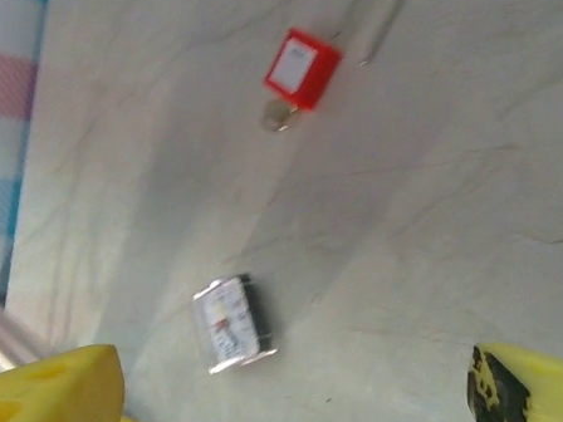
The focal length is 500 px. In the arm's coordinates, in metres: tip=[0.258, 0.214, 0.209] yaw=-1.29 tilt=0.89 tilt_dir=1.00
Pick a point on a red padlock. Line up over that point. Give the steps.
Red padlock: pixel (304, 65)
Where the gripper would land: (546, 303)
Gap right in the image ≈ -0.128 m
Gap up in the image ≈ 0.152 m
Image right, in the arm's axes = (cos(yaw), sin(yaw)) = (cos(-1.29), sin(-1.29)) = (0.277, -0.961)
Image up, in the arm's axes = (-sin(yaw), cos(yaw)) = (0.961, 0.277)
Move = gap right × image right + gap up × image up = -0.128 × (0.277, -0.961) + 0.152 × (0.961, 0.277) = (0.111, 0.165) m
New position = tip + move = (0.258, 0.214) + (0.111, 0.165) = (0.369, 0.379) m
Distance to move = √(0.111² + 0.165²) = 0.199 m
Already lined up (within 0.02 m)? 0.199 ≥ 0.02, so no
